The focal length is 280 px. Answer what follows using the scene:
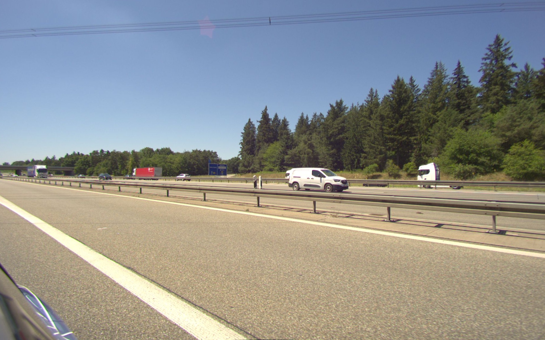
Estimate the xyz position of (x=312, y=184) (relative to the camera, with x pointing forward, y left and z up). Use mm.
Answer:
(22215, -3485, -1166)

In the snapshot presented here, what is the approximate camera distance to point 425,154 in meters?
73.0

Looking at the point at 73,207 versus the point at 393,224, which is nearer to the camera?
the point at 393,224

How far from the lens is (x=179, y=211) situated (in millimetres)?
11521

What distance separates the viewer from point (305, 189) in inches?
862

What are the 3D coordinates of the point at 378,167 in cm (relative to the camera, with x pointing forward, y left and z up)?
(7838, -3056, 47)

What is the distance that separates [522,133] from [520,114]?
207 inches

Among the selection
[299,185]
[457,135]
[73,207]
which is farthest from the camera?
[457,135]

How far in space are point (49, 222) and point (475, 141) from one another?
65370 millimetres

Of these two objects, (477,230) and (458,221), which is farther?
(458,221)

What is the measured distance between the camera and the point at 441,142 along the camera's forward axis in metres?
69.0

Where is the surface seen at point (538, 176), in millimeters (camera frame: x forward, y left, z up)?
(46484, -44292, -1248)

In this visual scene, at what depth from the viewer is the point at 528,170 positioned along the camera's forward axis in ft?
150

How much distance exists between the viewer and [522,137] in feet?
191

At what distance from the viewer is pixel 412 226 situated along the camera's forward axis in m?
8.13

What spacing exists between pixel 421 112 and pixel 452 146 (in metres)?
24.0

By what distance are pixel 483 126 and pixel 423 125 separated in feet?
45.1

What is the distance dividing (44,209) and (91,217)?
15.7ft

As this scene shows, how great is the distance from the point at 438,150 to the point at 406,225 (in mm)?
72952

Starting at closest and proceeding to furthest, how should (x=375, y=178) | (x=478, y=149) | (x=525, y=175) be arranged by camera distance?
(x=525, y=175) < (x=478, y=149) < (x=375, y=178)

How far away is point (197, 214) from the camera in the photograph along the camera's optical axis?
11.1 meters

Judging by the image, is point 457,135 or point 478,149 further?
point 457,135

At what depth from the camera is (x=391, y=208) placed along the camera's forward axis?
801cm
